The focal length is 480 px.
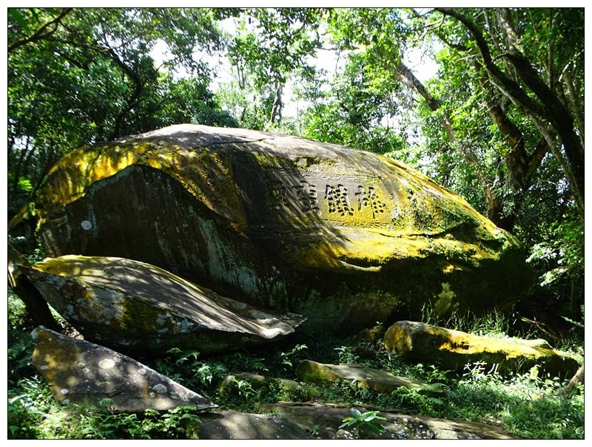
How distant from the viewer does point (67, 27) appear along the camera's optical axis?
913 cm

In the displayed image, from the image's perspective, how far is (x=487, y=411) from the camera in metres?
4.98

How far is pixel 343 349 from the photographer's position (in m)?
5.93

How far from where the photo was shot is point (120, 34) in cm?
1055

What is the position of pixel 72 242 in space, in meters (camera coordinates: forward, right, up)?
(5.94, -2.76, -0.24)

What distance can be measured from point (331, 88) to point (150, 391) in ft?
49.9

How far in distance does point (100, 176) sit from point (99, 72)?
16.1 ft

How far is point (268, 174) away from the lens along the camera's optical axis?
6.86 m

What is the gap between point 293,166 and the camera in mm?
7152

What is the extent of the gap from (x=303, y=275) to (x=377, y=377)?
1692 millimetres

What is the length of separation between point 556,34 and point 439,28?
406 centimetres

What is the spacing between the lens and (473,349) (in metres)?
5.87

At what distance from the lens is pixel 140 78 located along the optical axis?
11.6m

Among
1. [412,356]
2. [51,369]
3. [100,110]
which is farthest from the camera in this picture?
[100,110]

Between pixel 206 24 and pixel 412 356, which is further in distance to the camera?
pixel 206 24

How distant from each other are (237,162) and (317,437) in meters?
3.97

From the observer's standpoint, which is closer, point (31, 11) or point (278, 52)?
point (31, 11)

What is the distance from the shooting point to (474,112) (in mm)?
9414

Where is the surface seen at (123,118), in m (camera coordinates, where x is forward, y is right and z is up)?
(11.42, -4.11, 2.50)

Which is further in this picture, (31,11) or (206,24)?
(206,24)

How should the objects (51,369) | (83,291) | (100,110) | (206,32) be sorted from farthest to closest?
(206,32), (100,110), (83,291), (51,369)

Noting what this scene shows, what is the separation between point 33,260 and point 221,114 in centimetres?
847

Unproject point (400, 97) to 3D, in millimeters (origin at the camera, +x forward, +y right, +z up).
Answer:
(16984, 3706, 4479)
